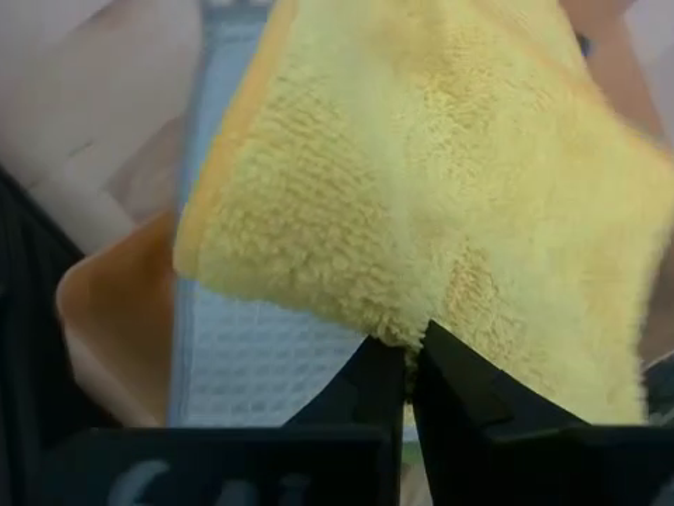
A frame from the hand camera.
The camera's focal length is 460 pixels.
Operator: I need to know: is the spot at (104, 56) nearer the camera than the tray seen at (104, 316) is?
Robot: Nope
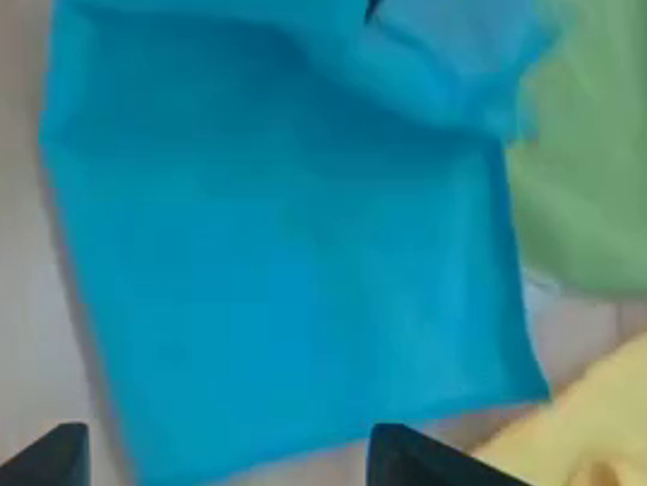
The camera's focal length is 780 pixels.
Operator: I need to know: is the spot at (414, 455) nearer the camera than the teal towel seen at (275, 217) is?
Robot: Yep
